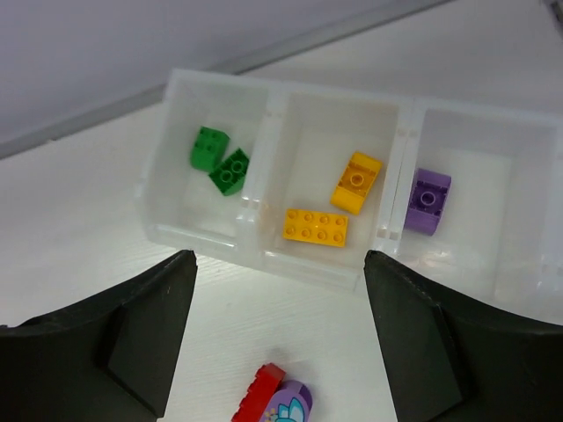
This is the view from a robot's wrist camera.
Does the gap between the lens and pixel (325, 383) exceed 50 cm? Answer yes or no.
no
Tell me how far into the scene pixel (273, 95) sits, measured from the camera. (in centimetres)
It's about 33.0 cm away.
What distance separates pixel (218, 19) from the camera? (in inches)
15.1 in from the camera.
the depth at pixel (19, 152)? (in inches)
It's about 19.0 in away.
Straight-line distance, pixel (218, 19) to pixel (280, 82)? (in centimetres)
About 12.6 cm apart.
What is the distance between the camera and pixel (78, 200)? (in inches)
Maybe 17.4 in.
